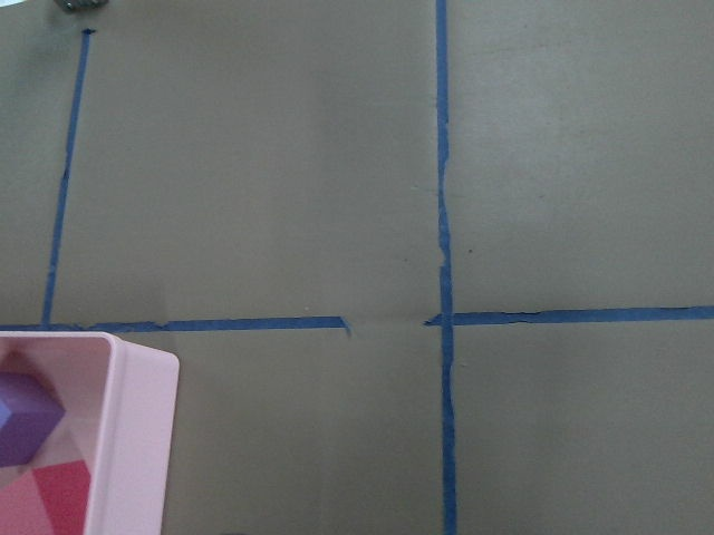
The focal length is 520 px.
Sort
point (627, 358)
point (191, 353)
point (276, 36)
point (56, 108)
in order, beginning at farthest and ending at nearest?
point (56, 108) → point (276, 36) → point (191, 353) → point (627, 358)

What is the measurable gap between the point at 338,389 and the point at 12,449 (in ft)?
0.962

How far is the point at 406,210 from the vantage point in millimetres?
456

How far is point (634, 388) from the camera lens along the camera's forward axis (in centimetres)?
38.4

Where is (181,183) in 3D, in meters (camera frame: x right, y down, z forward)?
(-0.177, -0.083, 0.516)

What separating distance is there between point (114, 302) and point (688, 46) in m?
0.566

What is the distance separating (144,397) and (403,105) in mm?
339

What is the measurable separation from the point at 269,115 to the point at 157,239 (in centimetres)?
16.4

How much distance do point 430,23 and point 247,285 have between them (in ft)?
0.995

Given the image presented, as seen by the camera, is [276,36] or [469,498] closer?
[469,498]

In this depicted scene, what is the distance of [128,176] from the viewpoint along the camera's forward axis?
0.532 metres

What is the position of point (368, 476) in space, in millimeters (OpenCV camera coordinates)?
(8, 168, 412)

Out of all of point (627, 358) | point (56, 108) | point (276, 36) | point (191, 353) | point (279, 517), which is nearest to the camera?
point (627, 358)

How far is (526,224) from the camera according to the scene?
42.9 centimetres

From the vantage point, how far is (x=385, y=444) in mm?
415

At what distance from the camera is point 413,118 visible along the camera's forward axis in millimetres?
474

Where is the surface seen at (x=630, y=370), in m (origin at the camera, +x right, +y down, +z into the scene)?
(0.205, 0.079, 0.387)

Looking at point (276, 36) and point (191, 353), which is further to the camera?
point (276, 36)

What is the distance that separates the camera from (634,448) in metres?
0.375

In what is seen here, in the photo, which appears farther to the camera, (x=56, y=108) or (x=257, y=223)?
(x=56, y=108)

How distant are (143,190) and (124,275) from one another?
9.0 cm

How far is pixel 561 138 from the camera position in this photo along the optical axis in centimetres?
43.9

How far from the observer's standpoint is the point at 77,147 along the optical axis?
557 mm
